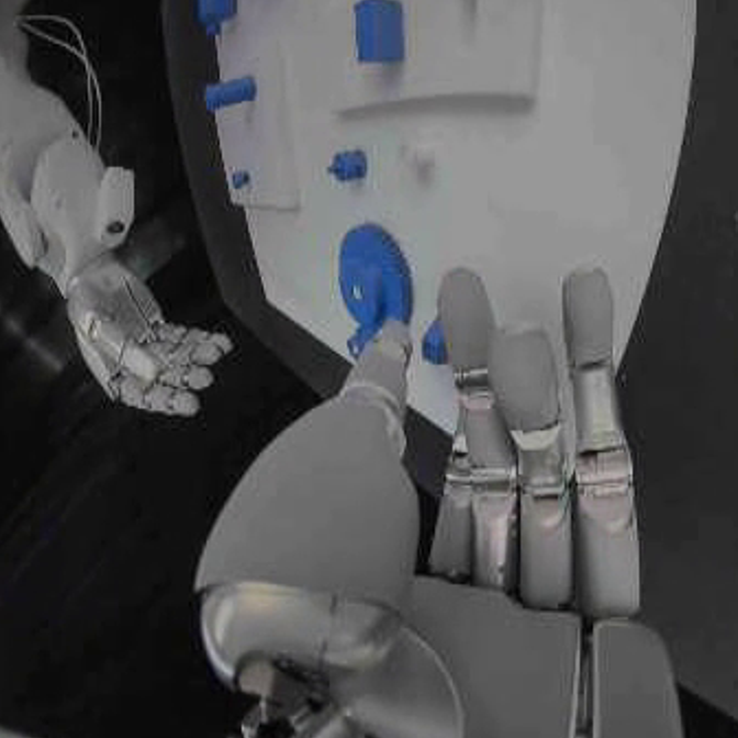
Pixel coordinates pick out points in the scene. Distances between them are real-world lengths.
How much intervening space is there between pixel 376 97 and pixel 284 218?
15.2 cm

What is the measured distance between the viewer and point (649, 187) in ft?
0.23

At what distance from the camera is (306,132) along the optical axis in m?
0.20

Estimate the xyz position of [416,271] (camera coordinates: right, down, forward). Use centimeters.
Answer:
(2.7, -4.8, 17.7)

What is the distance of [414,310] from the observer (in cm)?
19.2

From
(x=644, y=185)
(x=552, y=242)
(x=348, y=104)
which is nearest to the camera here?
(x=644, y=185)

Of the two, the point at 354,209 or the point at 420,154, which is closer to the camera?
the point at 420,154

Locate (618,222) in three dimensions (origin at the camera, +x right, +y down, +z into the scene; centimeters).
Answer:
(9.5, -5.0, 8.6)

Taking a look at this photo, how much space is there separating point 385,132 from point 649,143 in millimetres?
127

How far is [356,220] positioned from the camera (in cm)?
19.7

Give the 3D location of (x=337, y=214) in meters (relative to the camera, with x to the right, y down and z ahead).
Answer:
(-0.025, -0.090, 0.209)

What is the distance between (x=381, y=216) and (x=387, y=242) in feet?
0.06

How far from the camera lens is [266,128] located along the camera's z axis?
0.724 ft

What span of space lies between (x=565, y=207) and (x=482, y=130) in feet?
0.15

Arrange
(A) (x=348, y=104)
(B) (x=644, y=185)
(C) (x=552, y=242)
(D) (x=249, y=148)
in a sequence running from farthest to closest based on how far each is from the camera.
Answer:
(D) (x=249, y=148) > (A) (x=348, y=104) > (C) (x=552, y=242) > (B) (x=644, y=185)

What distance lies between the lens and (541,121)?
9.2cm

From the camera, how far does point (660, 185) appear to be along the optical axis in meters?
0.07

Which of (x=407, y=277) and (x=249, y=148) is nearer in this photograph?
(x=407, y=277)

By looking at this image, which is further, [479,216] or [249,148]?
[249,148]

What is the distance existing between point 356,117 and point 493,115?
85mm

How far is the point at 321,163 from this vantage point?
196 millimetres

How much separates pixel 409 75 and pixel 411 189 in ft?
0.16

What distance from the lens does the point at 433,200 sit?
0.482ft
